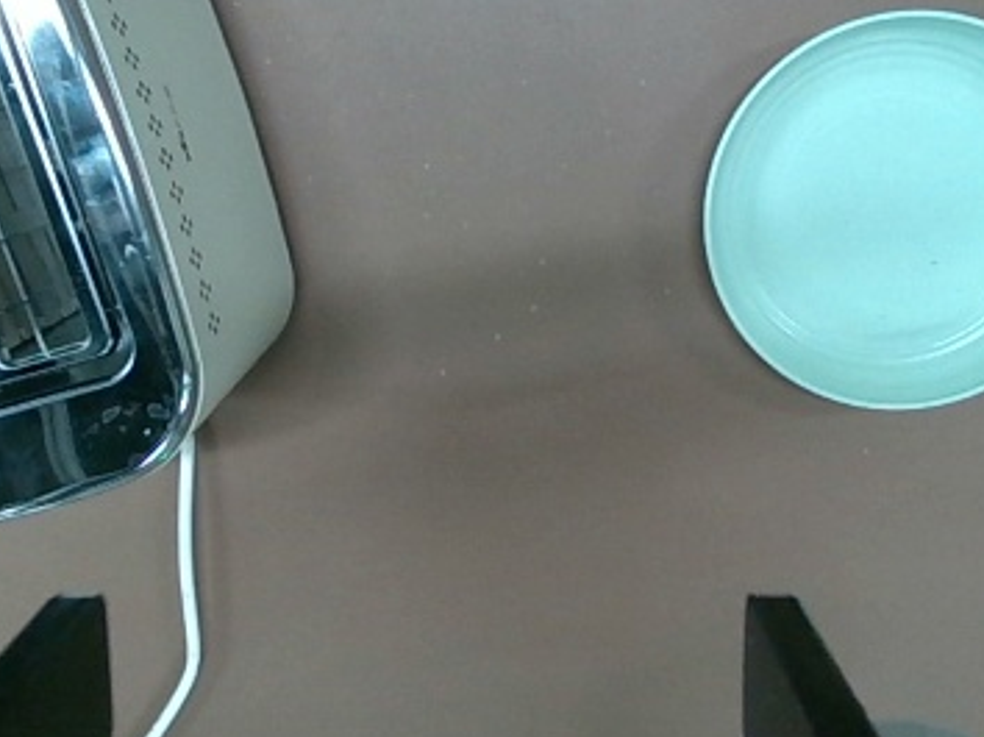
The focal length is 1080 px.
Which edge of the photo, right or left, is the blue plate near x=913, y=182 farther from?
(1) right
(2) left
2
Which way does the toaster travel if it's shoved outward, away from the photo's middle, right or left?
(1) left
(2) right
1
